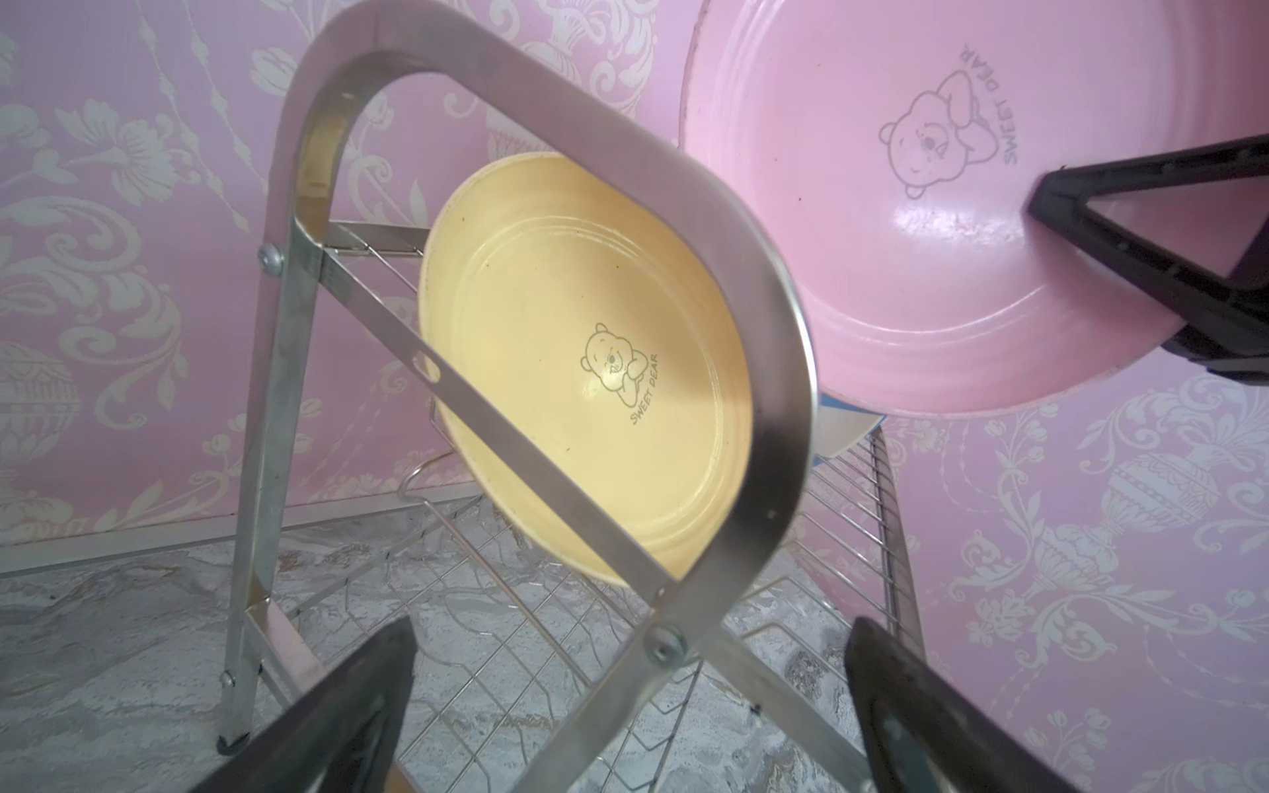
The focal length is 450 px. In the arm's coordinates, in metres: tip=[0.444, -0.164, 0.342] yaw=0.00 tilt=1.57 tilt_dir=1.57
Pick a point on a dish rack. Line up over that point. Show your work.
Dish rack: pixel (783, 384)
Spot straight below the gripper: below the picture
Gap right in the picture ≈ 0.002 m
Gap up in the picture ≈ 0.011 m
Picture right, in the arm's axes = (cos(yaw), sin(yaw)) = (cos(0.00), sin(0.00)) = (1.000, 0.000)
Picture up, in the arm's axes = (-sin(yaw), cos(yaw)) = (0.000, 1.000)
Move = gap right · picture right + gap up · picture up = 0.002 · (1.000, 0.000) + 0.011 · (0.000, 1.000) = (0.002, 0.011) m
New position = tip + move = (0.444, -0.164) + (0.002, 0.011) = (0.446, -0.153) m
Length of the move = √(0.002² + 0.011²) = 0.011 m
Already lined up (within 0.02 m)? 0.011 < 0.02, so yes
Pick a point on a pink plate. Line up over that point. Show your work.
Pink plate: pixel (961, 226)
Spot straight below the gripper: below the picture
Gap right in the picture ≈ 0.102 m
Gap up in the picture ≈ 0.138 m
Picture right, in the arm's axes = (cos(yaw), sin(yaw)) = (cos(0.00), sin(0.00)) = (1.000, 0.000)
Picture up, in the arm's axes = (-sin(yaw), cos(yaw)) = (0.000, 1.000)
Move = gap right · picture right + gap up · picture up = 0.102 · (1.000, 0.000) + 0.138 · (0.000, 1.000) = (0.102, 0.138) m
New position = tip + move = (0.444, -0.164) + (0.102, 0.138) = (0.546, -0.026) m
Length of the move = √(0.102² + 0.138²) = 0.172 m
Already lined up (within 0.02 m)? 0.172 ≥ 0.02, so no
